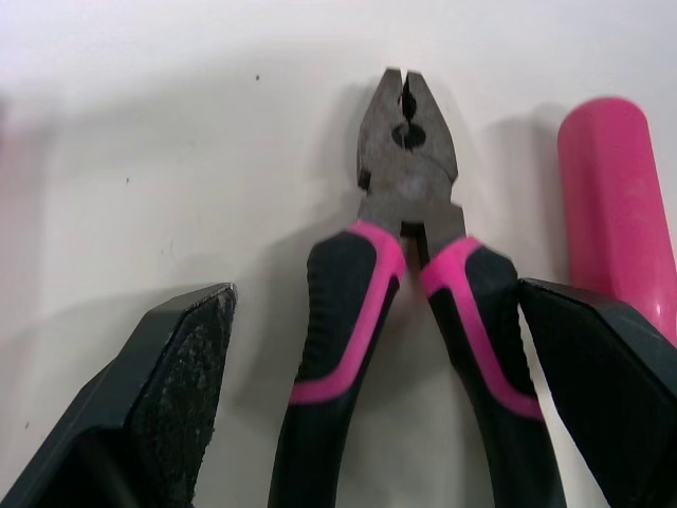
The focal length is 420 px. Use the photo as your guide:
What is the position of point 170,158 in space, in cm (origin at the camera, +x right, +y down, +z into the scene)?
(-5.1, -2.7, 12.3)

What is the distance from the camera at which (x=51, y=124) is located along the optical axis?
0.405 feet

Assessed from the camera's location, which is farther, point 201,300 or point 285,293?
point 285,293

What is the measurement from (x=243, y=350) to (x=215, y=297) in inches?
0.72

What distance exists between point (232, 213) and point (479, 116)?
0.085 meters

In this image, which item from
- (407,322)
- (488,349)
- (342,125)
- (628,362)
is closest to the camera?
(628,362)

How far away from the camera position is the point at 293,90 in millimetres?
136

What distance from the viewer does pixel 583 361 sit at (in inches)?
2.91

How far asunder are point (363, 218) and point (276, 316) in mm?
33

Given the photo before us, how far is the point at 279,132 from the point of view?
0.129 m

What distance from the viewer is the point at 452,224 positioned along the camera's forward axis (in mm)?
105

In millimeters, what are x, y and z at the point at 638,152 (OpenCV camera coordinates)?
(79, -26, 114)

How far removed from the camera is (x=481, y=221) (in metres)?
0.121

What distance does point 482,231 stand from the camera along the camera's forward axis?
119 millimetres

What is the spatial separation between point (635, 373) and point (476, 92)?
0.355 feet

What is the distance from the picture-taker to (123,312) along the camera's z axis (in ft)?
0.334

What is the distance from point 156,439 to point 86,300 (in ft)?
0.191

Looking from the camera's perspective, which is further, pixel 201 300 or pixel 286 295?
pixel 286 295

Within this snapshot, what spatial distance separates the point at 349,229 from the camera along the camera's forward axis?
101 mm

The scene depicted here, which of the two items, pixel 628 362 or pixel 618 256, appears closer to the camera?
pixel 628 362

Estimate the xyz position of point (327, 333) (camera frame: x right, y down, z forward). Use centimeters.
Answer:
(-0.4, 1.7, 8.7)

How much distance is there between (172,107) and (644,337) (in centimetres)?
13.3

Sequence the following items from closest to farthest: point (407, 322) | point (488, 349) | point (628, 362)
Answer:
point (628, 362) < point (488, 349) < point (407, 322)
